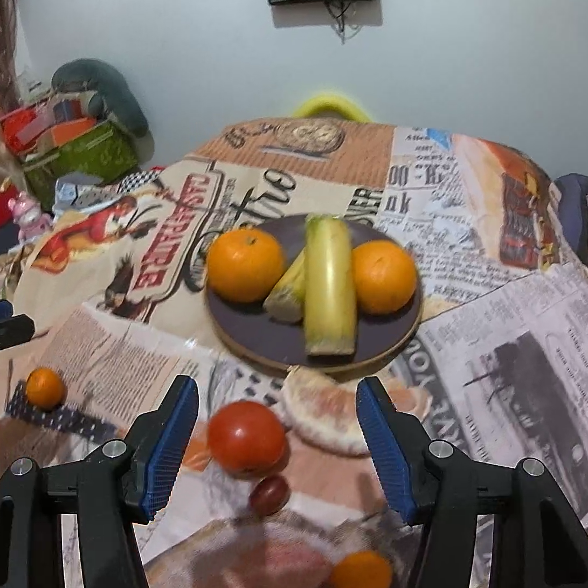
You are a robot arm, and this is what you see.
Input: Does reaching the orange seen at (247, 261) with the camera take a longer move than reaching the glossy red tomato seen at (247, 441)?
Output: Yes
Input: If you read the image row by row starting at the top edge, which of the glossy red tomato seen at (247, 441) or the orange seen at (247, 261) comes up first?
Output: The orange
